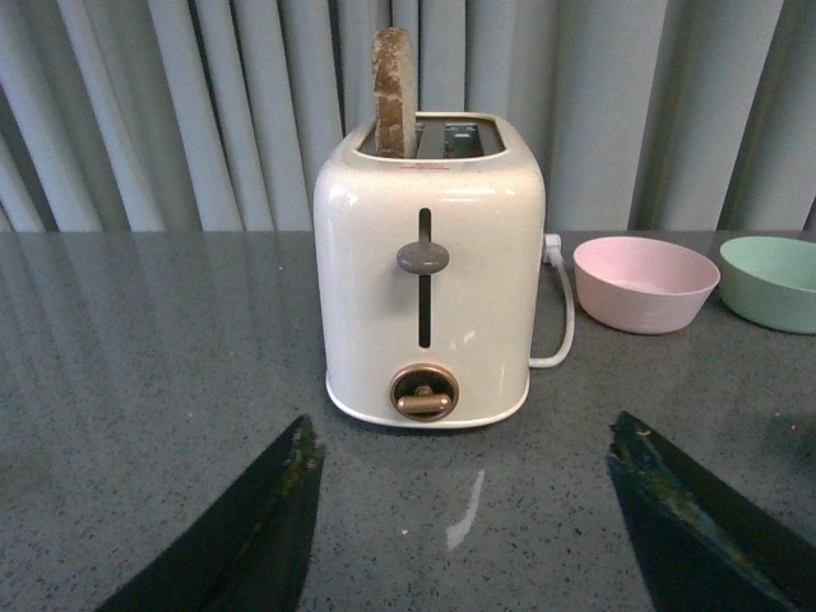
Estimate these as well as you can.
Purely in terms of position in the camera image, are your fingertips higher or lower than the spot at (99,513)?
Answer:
Higher.
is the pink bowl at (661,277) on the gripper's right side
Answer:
Yes.
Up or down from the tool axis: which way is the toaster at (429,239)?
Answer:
Down.
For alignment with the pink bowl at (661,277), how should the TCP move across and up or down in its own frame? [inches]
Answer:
Right by 9.0 inches / down by 5.5 inches.
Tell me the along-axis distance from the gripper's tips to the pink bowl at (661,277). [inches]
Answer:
Roughly 13.8 inches.
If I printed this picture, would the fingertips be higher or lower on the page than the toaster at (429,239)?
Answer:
Lower.
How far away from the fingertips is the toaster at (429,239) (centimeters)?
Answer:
Roughly 15.5 centimeters.
